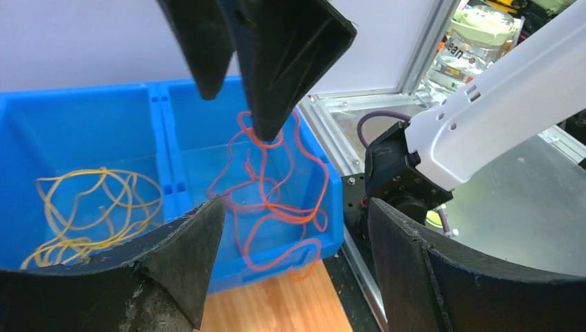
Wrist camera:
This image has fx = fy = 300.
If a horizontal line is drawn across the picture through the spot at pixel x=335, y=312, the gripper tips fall above it.
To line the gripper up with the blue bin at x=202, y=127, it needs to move 5.3 in left.
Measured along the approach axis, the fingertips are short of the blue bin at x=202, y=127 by 8.9 in.
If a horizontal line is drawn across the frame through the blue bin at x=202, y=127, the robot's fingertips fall below it.
